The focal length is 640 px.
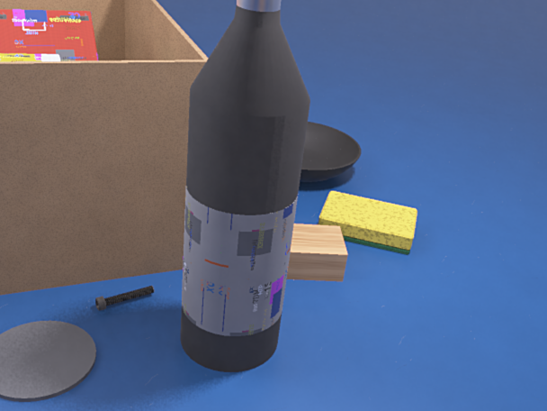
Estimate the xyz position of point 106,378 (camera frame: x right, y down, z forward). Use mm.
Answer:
(-136, 140, 529)

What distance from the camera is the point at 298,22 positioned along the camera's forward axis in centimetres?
164.7

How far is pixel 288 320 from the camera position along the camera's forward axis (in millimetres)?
614

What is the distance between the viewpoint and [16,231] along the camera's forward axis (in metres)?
0.580

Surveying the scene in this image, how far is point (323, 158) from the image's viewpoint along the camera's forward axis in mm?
927

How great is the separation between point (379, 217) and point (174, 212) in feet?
0.830

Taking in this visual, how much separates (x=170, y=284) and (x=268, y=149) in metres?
0.250

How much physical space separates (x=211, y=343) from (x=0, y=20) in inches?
16.23

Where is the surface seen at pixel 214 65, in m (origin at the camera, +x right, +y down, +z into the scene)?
(-0.040, -0.096, 0.444)

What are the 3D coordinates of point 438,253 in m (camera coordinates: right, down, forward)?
(0.193, 0.056, 0.744)

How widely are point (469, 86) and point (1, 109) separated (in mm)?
1027

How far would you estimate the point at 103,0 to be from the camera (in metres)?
0.889

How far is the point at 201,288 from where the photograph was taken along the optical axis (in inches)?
20.24

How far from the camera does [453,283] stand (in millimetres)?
694

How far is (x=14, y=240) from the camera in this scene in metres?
0.584

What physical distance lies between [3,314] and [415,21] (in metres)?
1.514

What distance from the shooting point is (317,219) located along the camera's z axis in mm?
785
